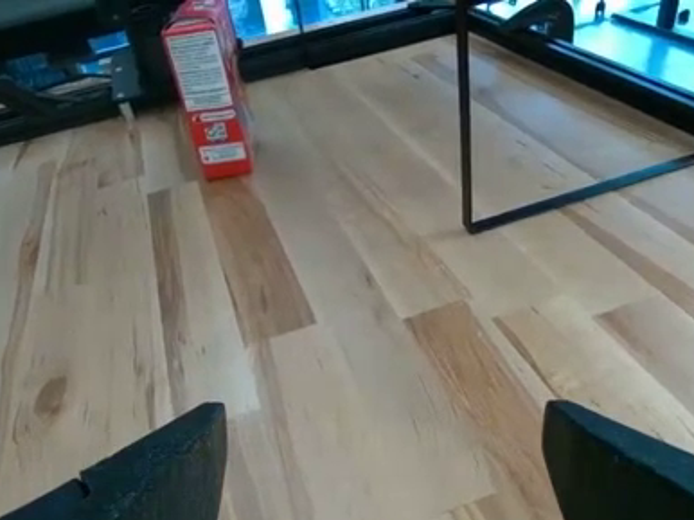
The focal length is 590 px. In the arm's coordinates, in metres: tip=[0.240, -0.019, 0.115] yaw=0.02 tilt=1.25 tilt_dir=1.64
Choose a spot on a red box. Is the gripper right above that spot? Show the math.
Red box: at (200, 36)
Going straight down, the gripper lands: below the image
Offset right in the image ~ -0.113 m
Offset up in the image ~ 0.385 m
Image right, in the arm's axes = (cos(yaw), sin(yaw)) = (cos(0.02), sin(0.02)) = (1.000, 0.020)
Image up, in the arm's axes = (-sin(yaw), cos(yaw)) = (-0.020, 1.000)
Move = offset right * image right + offset up * image up = -0.113 * (1.000, 0.020) + 0.385 * (-0.020, 1.000) = (-0.121, 0.383) m
Goal = tip + move = (0.240, -0.019) + (-0.121, 0.383) = (0.119, 0.364) m
Length of the move = sqrt((-0.121)**2 + 0.383**2) = 0.402 m
Lined up (within 0.02 m)? 0.402 >= 0.02, so no
